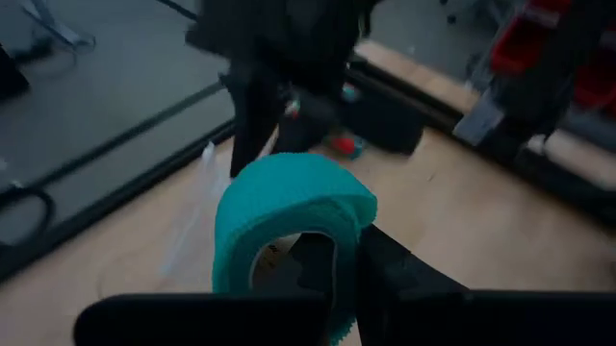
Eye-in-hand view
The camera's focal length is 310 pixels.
Query: Does the spot at pixel (274, 92) or the bandage located at (290, 216) sit farther from the camera?
Result: the spot at pixel (274, 92)
Query: depth of the spot at pixel (23, 36)
I need it in cm.
Result: 202.3 cm
Query: Can you estimate how far the spot at pixel (23, 36) is from the bandage located at (290, 216) in cm?
Result: 284.8 cm
Query: Which of the spot at pixel (330, 219) and the spot at pixel (47, 122) is at the front, depth-wise?
Result: the spot at pixel (330, 219)
Query: Estimate the distance that separates the spot at pixel (122, 52) and the spot at pixel (582, 64). I need it in cm.
Result: 233.9 cm
